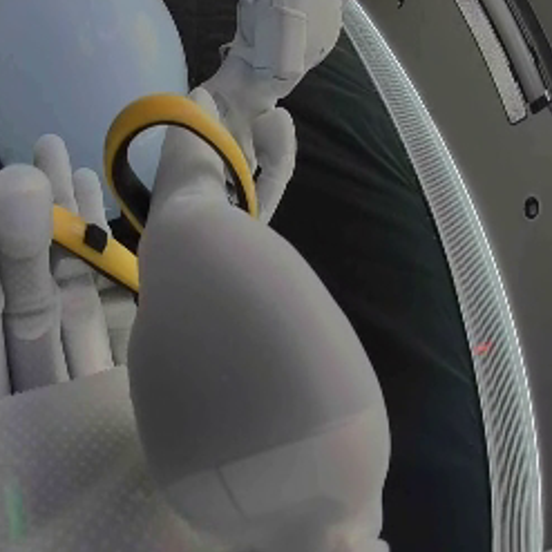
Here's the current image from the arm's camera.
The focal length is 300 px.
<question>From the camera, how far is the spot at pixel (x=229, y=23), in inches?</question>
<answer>53.3 in</answer>
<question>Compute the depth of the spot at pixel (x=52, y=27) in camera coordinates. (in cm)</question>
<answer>11.2 cm</answer>
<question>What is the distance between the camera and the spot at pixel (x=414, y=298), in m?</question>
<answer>1.267 m</answer>
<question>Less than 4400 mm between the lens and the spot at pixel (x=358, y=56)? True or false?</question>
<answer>true</answer>
